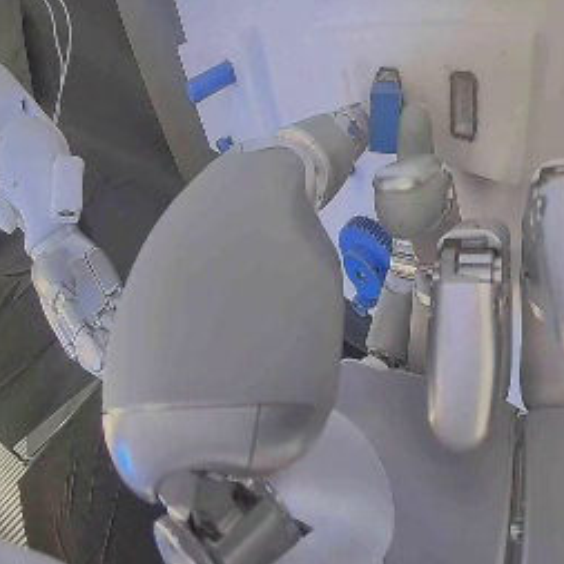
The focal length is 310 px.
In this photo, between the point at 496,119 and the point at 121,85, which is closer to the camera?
the point at 496,119

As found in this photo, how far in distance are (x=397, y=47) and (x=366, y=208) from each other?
95 millimetres

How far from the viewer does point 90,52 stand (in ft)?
2.47

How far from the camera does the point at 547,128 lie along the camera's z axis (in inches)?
2.87

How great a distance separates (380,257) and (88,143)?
42.60 inches

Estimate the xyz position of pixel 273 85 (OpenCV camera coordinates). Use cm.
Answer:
(-1.0, -10.9, 19.5)

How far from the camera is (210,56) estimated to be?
242 millimetres

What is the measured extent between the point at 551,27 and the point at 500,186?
0.190ft

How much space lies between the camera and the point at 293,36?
153 mm

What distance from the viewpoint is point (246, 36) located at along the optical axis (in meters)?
0.19

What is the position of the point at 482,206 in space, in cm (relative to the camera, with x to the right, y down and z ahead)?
(8.9, -2.4, 11.3)

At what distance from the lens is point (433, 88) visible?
98 mm

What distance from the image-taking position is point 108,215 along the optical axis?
3.471 ft

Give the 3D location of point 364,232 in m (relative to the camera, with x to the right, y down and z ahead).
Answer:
(0.050, -0.023, 0.179)

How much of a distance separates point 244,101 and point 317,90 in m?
0.09

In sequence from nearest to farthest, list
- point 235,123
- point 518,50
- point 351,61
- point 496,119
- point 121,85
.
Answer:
point 518,50 → point 496,119 → point 351,61 → point 235,123 → point 121,85

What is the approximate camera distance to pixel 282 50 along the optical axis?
167mm

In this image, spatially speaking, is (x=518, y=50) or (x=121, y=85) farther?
(x=121, y=85)

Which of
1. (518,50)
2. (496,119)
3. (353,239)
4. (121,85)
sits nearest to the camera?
(518,50)

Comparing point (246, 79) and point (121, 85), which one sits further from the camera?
point (121, 85)

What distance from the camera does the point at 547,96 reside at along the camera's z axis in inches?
2.64

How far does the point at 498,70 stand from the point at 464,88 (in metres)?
0.01

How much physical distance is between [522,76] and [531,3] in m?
0.02
